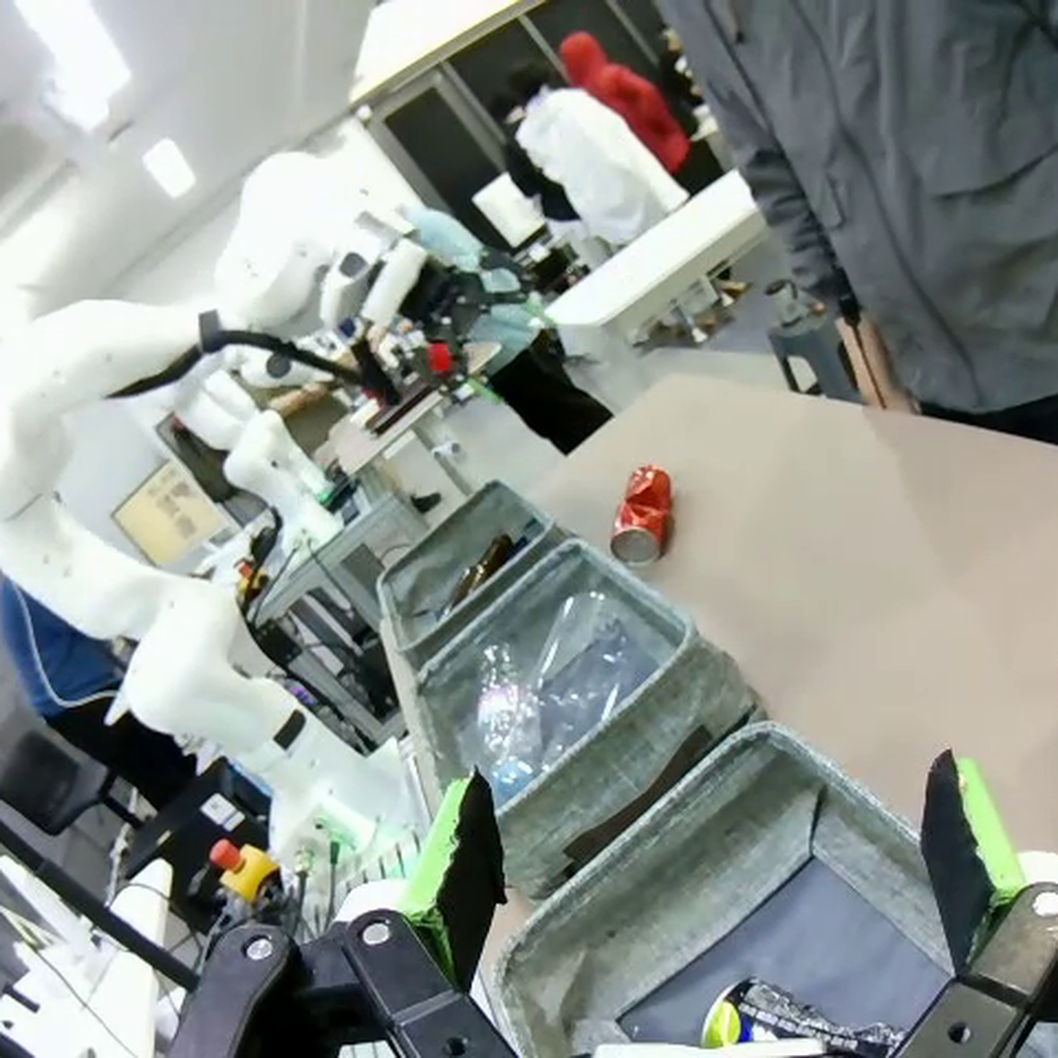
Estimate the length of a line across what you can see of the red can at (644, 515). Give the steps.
Physical size ≈ 5.9 cm
Opposite edges: (617, 509), (672, 523)
Apparent size = √((672 - 617)² + (523 - 509)²) = 57 px
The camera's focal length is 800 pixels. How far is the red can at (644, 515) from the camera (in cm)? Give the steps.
Depth = focal length · physical size / apparent size = 800 · 5.9 / 57 = 82.8 cm
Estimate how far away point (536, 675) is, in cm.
71.7
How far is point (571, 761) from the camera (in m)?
0.503
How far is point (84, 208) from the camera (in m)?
3.416
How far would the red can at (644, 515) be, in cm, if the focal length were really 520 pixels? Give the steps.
Depth = focal length · physical size / apparent size = 520 · 5.9 / 57 = 53.8 cm
